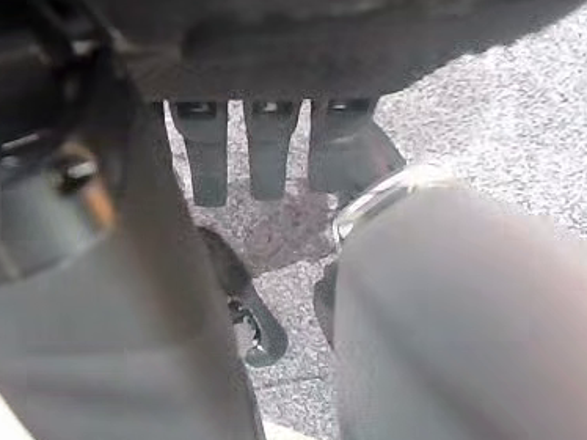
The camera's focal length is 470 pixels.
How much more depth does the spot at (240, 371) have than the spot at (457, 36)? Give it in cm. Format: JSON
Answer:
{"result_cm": 2.4}
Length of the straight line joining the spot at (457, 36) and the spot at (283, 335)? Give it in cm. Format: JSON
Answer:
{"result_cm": 56.1}
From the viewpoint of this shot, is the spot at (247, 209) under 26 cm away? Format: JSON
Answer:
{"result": false}
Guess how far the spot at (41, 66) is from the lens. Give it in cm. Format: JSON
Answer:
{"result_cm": 5.9}
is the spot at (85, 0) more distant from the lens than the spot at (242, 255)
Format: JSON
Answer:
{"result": false}
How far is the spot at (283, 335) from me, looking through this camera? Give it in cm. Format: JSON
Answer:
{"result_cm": 60.2}
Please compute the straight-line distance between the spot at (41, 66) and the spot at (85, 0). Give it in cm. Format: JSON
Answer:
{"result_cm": 1.0}
